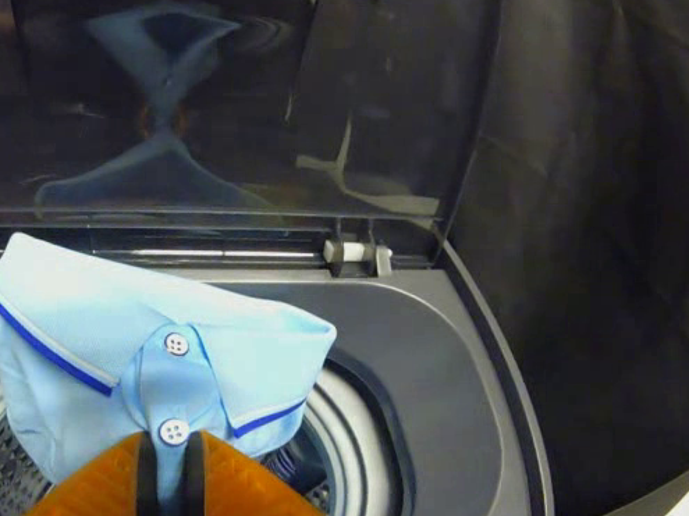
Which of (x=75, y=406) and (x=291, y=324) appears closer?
(x=75, y=406)

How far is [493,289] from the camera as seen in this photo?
31.05 inches

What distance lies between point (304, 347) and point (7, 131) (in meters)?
0.193

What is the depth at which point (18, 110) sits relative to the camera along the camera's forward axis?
175 millimetres

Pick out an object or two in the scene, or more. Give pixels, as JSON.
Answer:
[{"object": "light-blue polo shirt", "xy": [138, 365]}, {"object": "black cloth wall", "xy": [613, 156]}]

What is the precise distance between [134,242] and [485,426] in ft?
0.806

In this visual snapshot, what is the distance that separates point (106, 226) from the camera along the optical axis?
0.236 metres

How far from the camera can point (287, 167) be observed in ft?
0.850

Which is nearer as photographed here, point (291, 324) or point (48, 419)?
point (48, 419)

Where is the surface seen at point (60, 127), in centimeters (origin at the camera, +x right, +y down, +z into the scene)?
(-14.0, -8.0, 19.1)

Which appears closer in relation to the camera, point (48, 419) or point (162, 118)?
point (48, 419)

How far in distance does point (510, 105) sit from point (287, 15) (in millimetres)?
593

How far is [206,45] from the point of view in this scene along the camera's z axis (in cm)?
19.9

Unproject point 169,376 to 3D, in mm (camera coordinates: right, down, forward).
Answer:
(-58, 48, 144)

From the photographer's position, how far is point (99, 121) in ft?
0.653

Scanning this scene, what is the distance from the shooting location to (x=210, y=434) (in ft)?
0.441

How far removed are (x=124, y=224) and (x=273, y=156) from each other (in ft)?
0.322

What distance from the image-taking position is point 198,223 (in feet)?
0.845
